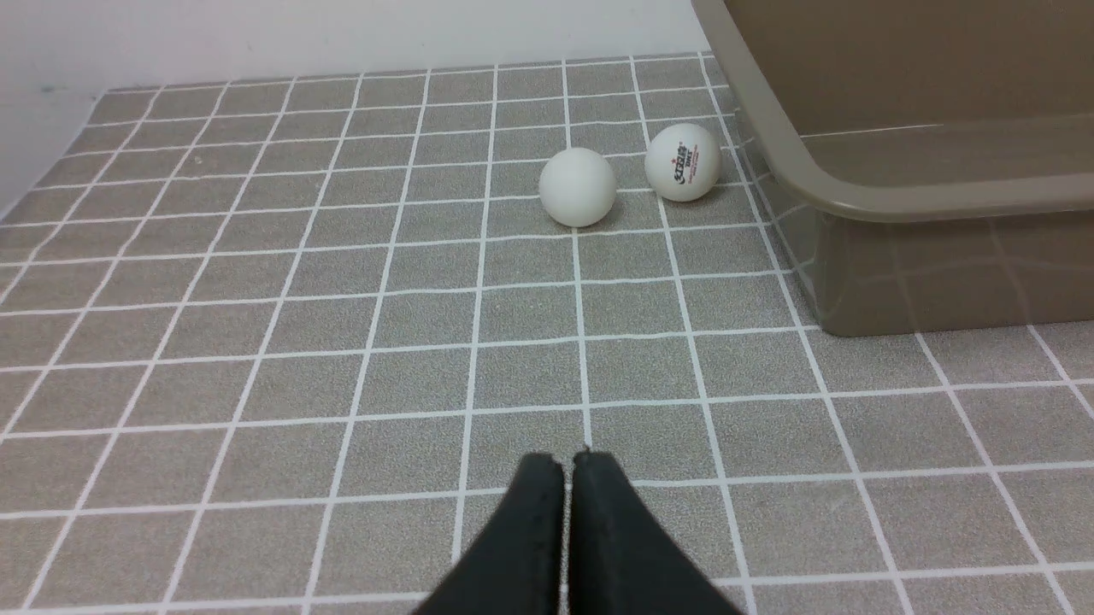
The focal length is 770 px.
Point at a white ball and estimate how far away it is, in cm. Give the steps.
Location: (579, 176)
Edges: (550, 159), (605, 214)
Apparent size = √((605 − 550)² + (214 − 159)²) = 78 px
Real size ≈ 3.9 cm
Distance = focal length × real size ÷ apparent size = 770 × 3.9 ÷ 78 = 38.5 cm
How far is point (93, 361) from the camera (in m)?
0.335
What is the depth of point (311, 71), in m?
0.550
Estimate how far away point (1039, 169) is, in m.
0.411
